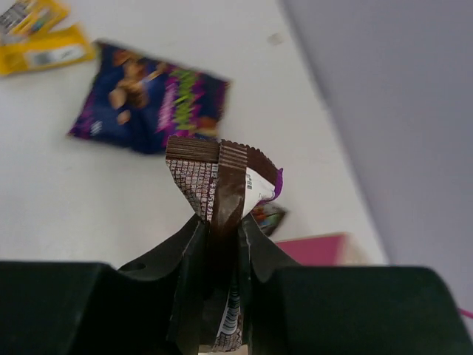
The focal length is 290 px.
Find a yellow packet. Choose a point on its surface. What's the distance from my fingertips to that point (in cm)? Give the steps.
Where the fingertips would meet: pixel (224, 214), depth ≈ 14.9 cm
Yellow packet: pixel (64, 47), depth ≈ 44.4 cm
Ahead = object depth − fingertip depth = 44.4 − 14.9 = 29.5 cm
Right of the fingertips ≈ -26.1 cm
Down from the fingertips ≈ -22.4 cm
Straight-line distance = √(ahead² + right² + down²) = √(29.5² + (-26.1)² + (-22.4)²) = 45.3 cm
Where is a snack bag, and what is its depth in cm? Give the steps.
Location: (145, 100)
Opposite edges: (91, 89), (217, 128)
Size in pixels = √((217 − 91)² + (128 − 89)²) = 132 px
Actual size ≈ 18.1 cm
Depth = focal length × actual size / size in pixels = 290 × 18.1 / 132 = 39.8 cm
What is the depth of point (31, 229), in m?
0.388
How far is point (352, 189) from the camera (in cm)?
58.3
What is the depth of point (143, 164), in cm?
46.0
